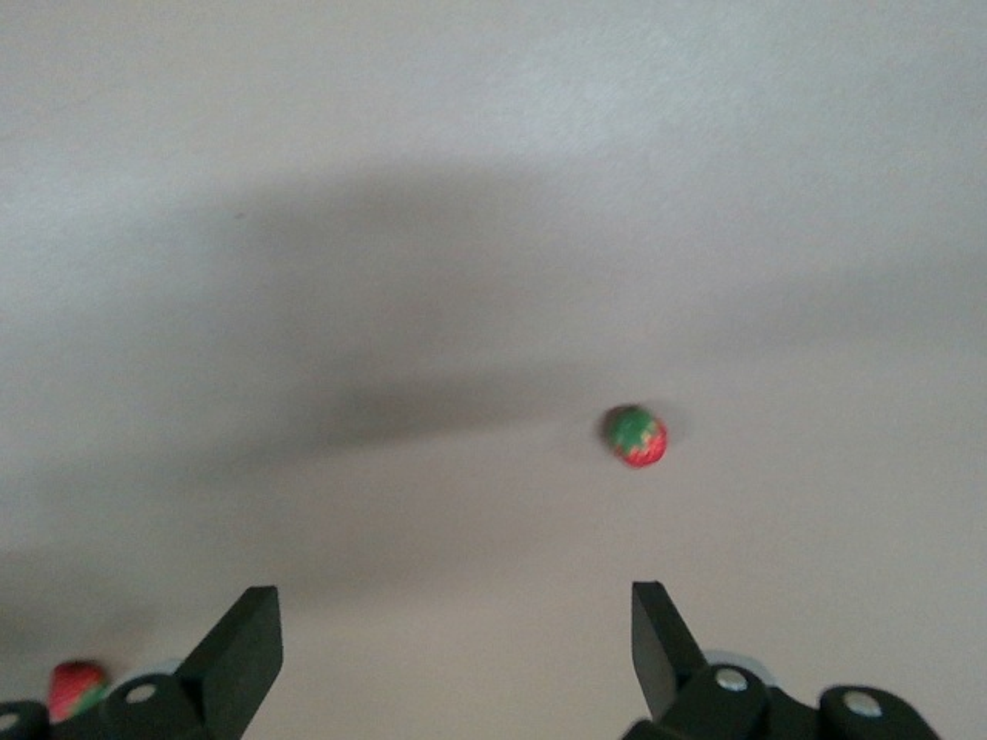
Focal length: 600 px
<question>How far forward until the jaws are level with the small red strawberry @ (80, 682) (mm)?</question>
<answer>~212 mm</answer>
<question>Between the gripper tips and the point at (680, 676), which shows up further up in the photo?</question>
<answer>the gripper tips</answer>
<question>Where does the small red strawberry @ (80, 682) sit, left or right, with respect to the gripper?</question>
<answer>left</answer>
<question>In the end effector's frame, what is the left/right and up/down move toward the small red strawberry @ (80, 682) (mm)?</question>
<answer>263 mm to the left, 171 mm down</answer>
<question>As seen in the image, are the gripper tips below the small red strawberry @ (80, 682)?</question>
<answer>no</answer>
